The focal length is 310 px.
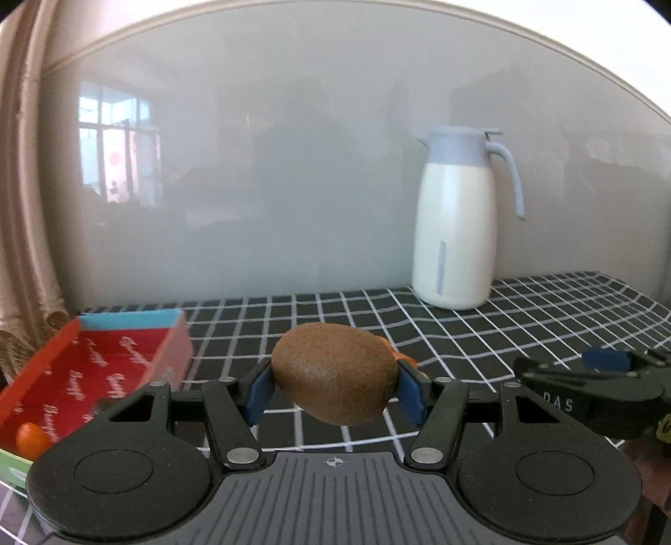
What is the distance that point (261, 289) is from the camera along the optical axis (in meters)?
0.514

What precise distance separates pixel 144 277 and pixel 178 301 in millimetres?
79

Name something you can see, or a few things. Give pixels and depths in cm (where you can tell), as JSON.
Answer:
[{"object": "small orange fruit", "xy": [32, 436]}, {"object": "red box", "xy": [84, 373], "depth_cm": 27.8}, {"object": "brown kiwi", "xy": [334, 373], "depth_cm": 11.6}, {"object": "curtain", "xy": [21, 210]}]

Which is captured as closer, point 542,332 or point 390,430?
point 390,430

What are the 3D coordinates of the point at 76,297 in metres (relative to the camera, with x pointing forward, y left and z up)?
(0.479, 0.531, -0.015)

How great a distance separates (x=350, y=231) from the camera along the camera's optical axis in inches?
19.62

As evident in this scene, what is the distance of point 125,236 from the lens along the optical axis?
45.9cm

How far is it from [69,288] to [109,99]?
37.9 centimetres

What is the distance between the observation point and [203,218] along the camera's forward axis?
467 millimetres

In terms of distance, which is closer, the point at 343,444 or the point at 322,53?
the point at 343,444

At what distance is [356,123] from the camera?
1.449 ft

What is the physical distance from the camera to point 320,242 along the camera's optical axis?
50.0 cm

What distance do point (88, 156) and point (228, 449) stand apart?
2.001 ft

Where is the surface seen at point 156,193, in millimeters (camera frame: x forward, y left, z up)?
(443, 299, 162)

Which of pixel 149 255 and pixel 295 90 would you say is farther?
pixel 149 255

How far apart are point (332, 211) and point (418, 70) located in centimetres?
28.9

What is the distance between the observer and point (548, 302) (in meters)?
0.437

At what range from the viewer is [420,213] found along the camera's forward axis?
0.429 metres
